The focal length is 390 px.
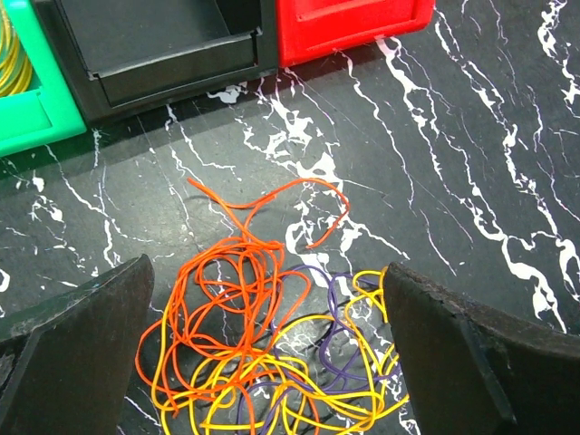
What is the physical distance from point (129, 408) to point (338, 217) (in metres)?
0.18

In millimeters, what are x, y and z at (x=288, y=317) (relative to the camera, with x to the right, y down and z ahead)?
(-1, 65, 253)

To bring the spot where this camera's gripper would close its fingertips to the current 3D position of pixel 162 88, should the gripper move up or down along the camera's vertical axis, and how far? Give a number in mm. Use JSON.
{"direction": "up", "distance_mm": 94}

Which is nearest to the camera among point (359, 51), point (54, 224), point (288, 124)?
point (54, 224)

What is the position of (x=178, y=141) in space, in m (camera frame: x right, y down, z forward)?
(-0.073, -0.049, 0.253)

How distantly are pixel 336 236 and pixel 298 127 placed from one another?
0.08 m

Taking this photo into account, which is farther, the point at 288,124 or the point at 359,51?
the point at 359,51

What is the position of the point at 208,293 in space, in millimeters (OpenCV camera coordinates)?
(-51, 47, 242)

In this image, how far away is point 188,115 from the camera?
257 millimetres

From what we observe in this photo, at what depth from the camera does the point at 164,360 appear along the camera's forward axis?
22.7 centimetres

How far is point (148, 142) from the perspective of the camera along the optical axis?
24.8 centimetres

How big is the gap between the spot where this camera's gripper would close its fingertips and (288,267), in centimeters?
11.1

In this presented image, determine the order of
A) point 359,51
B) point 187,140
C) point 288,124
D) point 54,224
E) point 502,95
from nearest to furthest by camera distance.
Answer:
point 54,224 < point 187,140 < point 288,124 < point 359,51 < point 502,95

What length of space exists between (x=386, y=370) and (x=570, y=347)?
21.2 centimetres

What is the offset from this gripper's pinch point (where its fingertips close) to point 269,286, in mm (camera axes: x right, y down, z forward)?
(-4, 26, 104)

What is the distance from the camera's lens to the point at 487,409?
79mm

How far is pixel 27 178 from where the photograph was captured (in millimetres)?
226

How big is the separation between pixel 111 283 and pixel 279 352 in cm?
15.9

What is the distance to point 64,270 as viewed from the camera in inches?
8.79

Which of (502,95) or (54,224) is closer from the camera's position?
(54,224)

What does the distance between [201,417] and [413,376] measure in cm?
16.1

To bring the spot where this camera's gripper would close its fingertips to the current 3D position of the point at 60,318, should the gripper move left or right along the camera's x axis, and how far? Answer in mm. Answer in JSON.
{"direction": "left", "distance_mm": 42}

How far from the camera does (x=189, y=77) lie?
228 mm

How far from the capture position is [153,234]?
0.786ft

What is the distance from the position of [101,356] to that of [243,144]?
185 millimetres

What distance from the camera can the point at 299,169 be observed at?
271 mm
